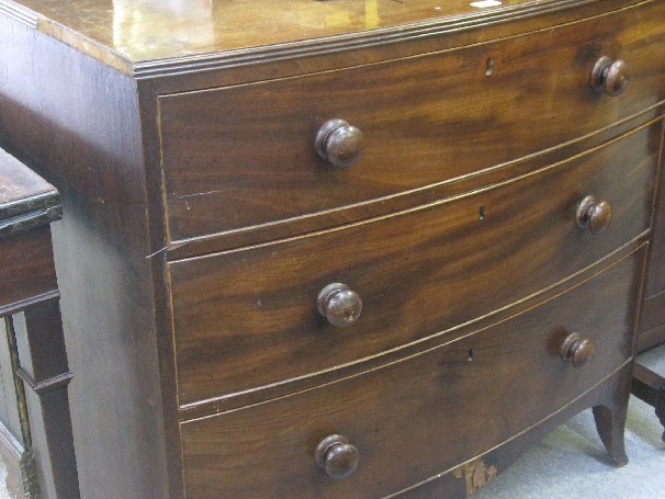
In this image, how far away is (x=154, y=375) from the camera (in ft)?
4.50

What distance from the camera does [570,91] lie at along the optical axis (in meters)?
1.57

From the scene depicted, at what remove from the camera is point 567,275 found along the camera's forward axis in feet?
5.73

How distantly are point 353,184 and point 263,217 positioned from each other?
133 mm

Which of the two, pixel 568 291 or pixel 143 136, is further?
pixel 568 291

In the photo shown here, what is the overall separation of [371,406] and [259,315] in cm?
28

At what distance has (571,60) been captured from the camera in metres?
1.55

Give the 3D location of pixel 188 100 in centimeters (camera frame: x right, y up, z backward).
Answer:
(-16, 17, -121)

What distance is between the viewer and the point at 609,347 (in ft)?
6.41

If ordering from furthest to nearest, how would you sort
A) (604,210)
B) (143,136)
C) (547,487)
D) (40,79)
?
(547,487), (604,210), (40,79), (143,136)

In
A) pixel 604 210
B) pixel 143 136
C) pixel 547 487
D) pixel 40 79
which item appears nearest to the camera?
pixel 143 136

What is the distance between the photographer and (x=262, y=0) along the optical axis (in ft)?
4.68

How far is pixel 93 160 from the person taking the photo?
4.44ft

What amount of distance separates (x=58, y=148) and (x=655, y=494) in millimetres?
1326

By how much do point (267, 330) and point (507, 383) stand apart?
0.53 meters

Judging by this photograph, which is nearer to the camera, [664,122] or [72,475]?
[72,475]

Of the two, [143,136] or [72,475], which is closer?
[143,136]

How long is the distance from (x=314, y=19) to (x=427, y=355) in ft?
1.73

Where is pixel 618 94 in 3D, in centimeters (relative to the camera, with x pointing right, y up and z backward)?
(44, 24, -166)

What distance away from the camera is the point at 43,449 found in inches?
60.4

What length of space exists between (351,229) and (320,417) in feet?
0.93

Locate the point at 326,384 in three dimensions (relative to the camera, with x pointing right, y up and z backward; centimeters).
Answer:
(-1, -19, -148)

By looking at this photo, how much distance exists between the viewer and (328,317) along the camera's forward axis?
1.39 metres
